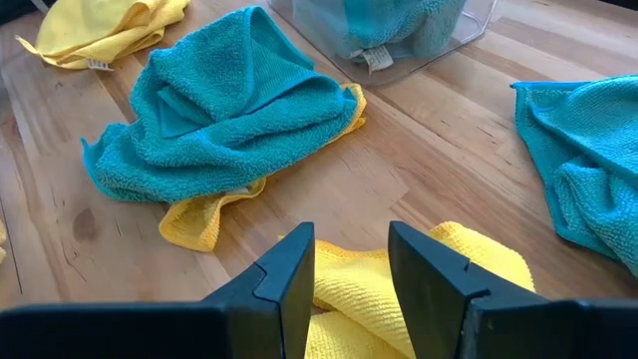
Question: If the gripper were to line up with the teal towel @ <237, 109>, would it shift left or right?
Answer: left

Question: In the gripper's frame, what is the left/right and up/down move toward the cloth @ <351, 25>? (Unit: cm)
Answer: right by 1.3, up by 8.3

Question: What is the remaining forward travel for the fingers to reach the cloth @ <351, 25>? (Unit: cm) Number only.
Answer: 20.2

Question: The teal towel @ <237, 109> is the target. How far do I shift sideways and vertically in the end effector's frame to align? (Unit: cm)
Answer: left by 7.3, up by 2.2

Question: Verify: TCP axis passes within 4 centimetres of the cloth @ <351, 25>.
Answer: nope

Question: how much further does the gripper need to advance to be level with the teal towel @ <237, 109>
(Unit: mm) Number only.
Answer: 145

